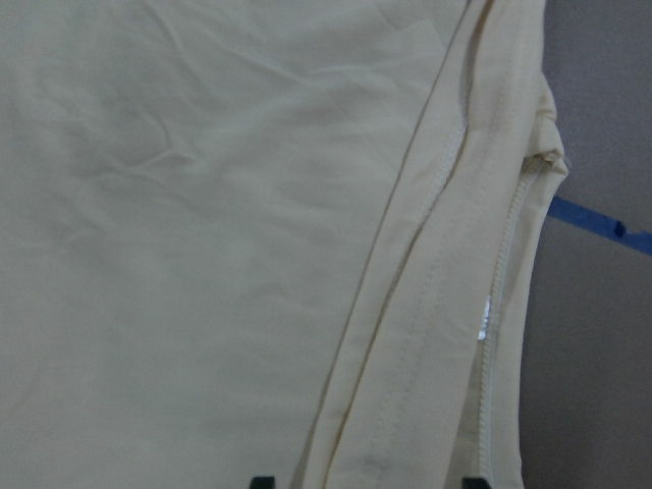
Operator: What's the distance from my viewpoint to pixel (x=296, y=256)? Answer in a sentence.
Robot: I'd say 200mm.
Operator: Report the depth value at pixel (x=36, y=20). Answer in a sentence.
Robot: It's about 221mm away.
Operator: Give the 3D distance separating pixel (x=491, y=236) and pixel (x=323, y=237). Tell me briefly.
Robot: 71mm
Operator: Camera distance of pixel (x=185, y=194)? Tell me briefly.
Robot: Around 203mm.
